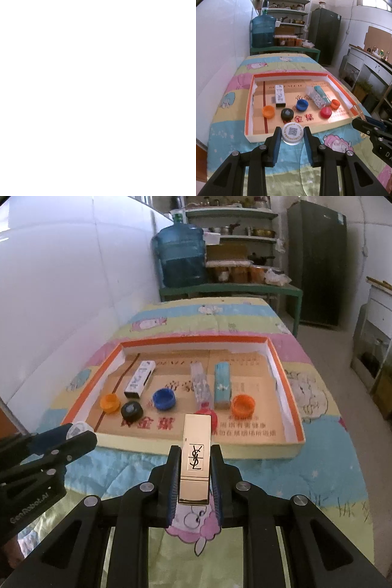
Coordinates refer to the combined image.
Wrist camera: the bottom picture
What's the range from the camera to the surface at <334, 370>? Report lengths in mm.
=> 1107 millimetres
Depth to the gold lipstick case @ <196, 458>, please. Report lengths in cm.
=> 10.5 centimetres
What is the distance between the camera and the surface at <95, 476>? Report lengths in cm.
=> 17.9 centimetres
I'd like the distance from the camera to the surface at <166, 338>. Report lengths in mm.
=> 347 millimetres
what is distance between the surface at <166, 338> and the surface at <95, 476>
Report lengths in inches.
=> 10.6 inches
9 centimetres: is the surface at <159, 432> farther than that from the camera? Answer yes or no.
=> yes
